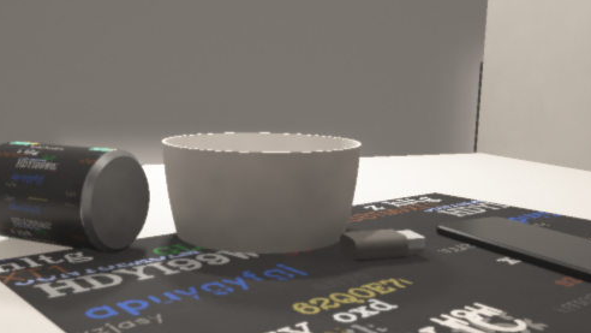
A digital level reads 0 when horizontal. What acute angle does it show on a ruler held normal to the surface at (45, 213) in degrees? 8
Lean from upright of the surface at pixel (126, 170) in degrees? 0
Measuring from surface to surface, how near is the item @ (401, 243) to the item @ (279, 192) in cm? 1.6
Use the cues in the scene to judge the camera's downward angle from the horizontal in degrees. 8
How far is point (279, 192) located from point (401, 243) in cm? 9.3
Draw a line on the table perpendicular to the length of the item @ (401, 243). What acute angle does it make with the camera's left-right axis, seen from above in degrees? 70
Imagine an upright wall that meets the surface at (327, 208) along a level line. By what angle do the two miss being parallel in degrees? 9
